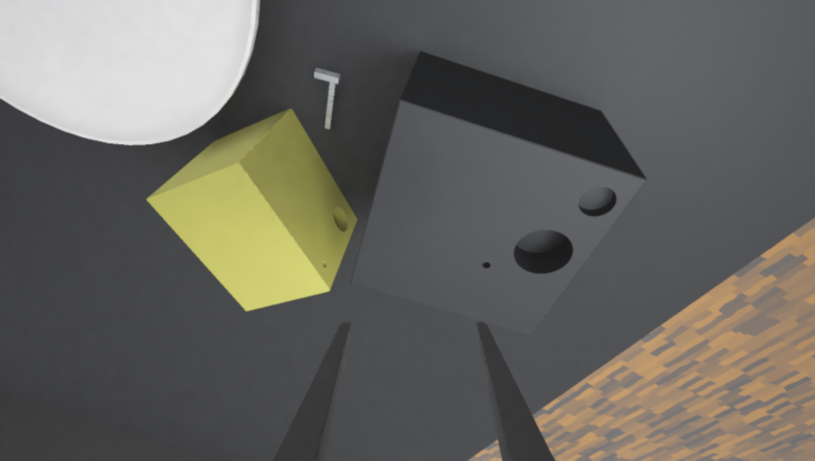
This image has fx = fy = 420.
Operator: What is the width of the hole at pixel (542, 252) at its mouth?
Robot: 2.7 cm.
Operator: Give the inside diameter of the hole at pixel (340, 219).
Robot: 1.8 cm.
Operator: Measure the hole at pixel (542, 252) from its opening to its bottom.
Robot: 1.7 cm.
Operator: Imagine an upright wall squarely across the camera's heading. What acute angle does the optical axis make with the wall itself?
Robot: 37°.
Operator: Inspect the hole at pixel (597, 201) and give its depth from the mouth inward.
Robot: 0.5 cm.
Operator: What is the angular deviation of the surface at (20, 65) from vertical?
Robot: 61°.
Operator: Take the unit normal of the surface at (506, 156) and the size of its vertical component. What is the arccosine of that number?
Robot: 0°.
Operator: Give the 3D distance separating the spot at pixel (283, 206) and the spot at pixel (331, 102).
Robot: 6.9 cm.
